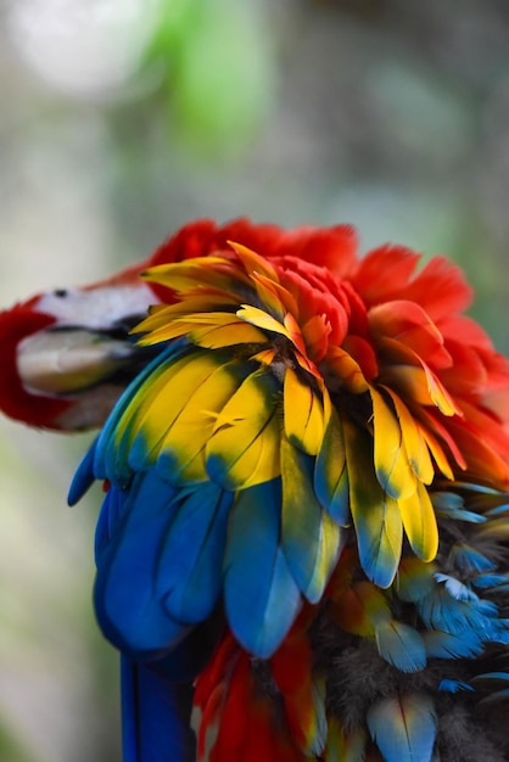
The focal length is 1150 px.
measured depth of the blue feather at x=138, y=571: 51.0 centimetres
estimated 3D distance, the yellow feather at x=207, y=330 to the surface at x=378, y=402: 9.0 centimetres
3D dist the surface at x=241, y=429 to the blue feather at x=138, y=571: 8.0 centimetres
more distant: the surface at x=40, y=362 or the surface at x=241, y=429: the surface at x=40, y=362
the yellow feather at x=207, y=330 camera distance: 56.1 centimetres
